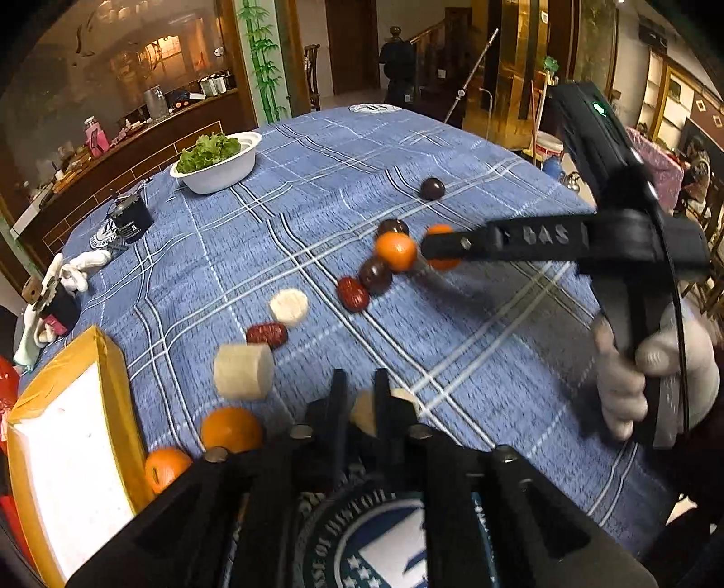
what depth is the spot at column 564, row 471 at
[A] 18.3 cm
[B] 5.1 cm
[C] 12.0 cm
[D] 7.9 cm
C
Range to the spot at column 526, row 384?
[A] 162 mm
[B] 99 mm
A
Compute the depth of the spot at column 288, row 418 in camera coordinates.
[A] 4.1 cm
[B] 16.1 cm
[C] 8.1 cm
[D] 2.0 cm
B
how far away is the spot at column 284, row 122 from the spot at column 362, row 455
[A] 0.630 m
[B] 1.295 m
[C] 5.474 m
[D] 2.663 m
A
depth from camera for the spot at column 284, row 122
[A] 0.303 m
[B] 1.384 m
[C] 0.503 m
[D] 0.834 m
C
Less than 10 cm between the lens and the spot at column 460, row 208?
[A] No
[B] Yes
A
